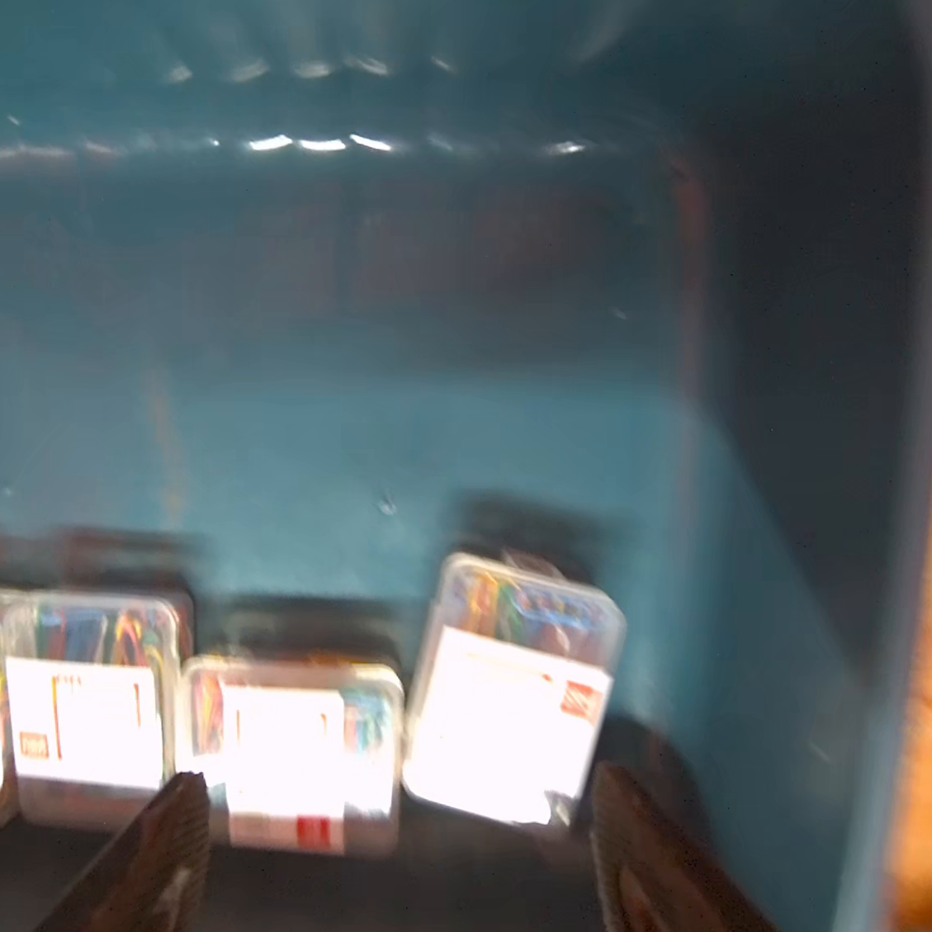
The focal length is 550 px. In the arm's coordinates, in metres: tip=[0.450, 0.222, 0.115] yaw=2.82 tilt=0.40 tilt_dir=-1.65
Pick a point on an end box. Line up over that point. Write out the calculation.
End box: pixel (512, 687)
Spot straight below the gripper: (431, 648)
Gap right in the image ≈ 0.024 m
Gap up in the image ≈ -0.011 m
Image right, in the arm's axes = (cos(yaw), sin(yaw)) = (cos(2.82), sin(2.82)) = (-0.949, 0.316)
Image up, in the arm's axes = (-sin(yaw), cos(yaw)) = (-0.316, -0.949)
Move = gap right * image right + gap up * image up = 0.024 * (-0.949, 0.316) + (-0.011) * (-0.316, -0.949) = (-0.019, 0.018) m
Target = tip + move = (0.450, 0.222) + (-0.019, 0.018) = (0.431, 0.240) m
Length of the move = sqrt((-0.019)^2 + 0.018^2) = 0.026 m
Lined up before moving (within 0.02 m)? 0.026 >= 0.02, so no
